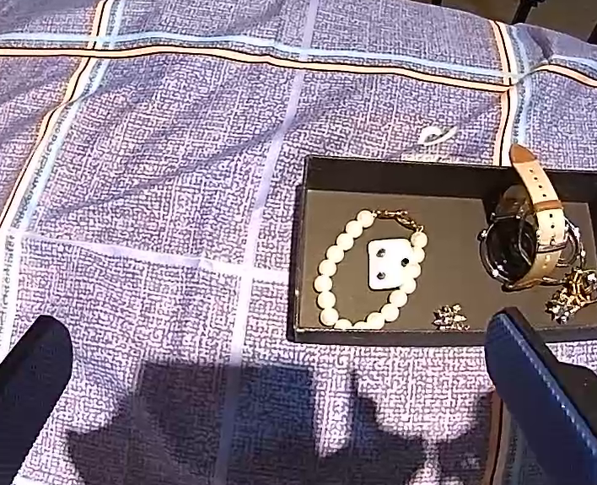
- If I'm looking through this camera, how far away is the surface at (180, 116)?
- 0.331 meters
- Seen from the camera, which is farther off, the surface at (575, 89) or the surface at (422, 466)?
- the surface at (575, 89)
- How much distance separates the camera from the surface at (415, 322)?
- 0.286 meters
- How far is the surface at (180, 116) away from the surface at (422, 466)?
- 0.263 meters
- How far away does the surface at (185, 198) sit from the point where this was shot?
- 0.306 meters
